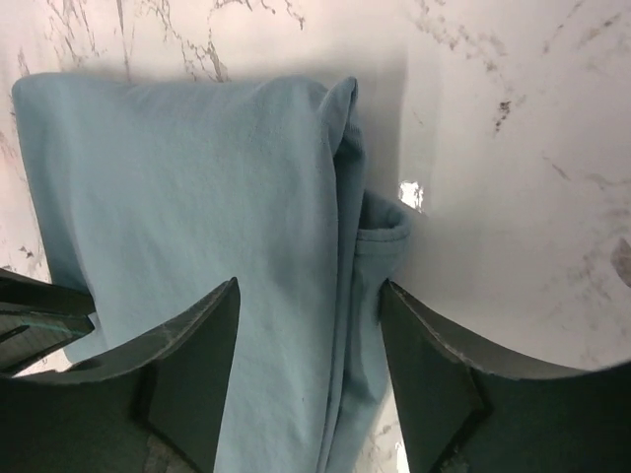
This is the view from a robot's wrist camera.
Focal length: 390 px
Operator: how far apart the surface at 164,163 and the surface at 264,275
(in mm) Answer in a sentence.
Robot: Taking depth into account, the surface at 164,163 and the surface at 264,275 are 74 mm apart.
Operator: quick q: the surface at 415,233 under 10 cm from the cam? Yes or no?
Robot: No.
